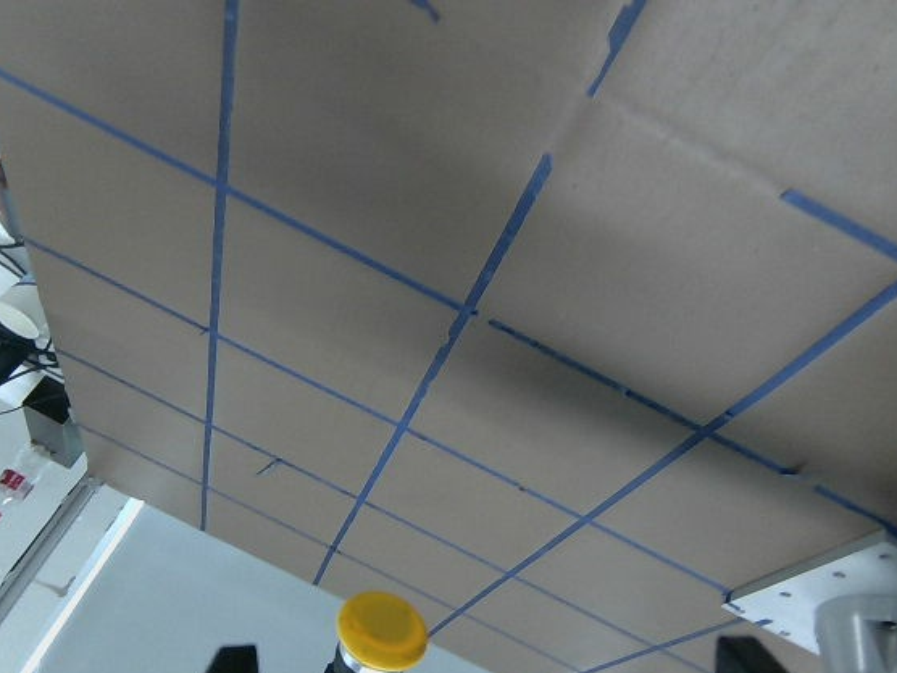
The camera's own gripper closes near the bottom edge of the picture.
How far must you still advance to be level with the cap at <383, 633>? approximately 219 millimeters
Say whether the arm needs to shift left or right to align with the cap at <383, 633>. left
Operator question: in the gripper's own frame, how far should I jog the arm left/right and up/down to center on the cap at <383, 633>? left: 36 millimeters, down: 90 millimeters
